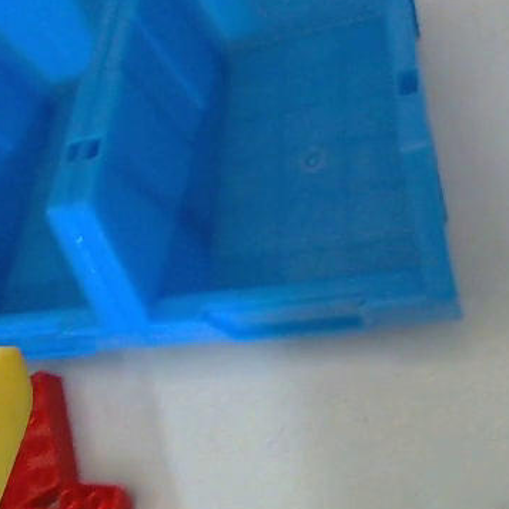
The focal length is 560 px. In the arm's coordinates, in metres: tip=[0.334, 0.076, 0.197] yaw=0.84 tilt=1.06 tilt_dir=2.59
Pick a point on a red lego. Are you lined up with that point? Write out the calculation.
Red lego: pixel (53, 471)
Where the gripper would land if lowered vertically: (434, 473)
Gap right in the picture: about -0.187 m
Gap up in the picture: about 0.004 m
Picture right, in the arm's axes = (cos(yaw), sin(yaw)) = (cos(0.84), sin(0.84)) = (0.667, 0.745)
Picture up, in the arm's axes = (-sin(yaw), cos(yaw)) = (-0.745, 0.667)
Move = gap right * picture right + gap up * picture up = -0.187 * (0.667, 0.745) + 0.004 * (-0.745, 0.667) = (-0.128, -0.137) m
New position = tip + move = (0.334, 0.076) + (-0.128, -0.137) = (0.206, -0.061) m
Length of the move = sqrt((-0.128)^2 + (-0.137)^2) = 0.187 m
Lined up (within 0.02 m)? 0.187 >= 0.02, so no
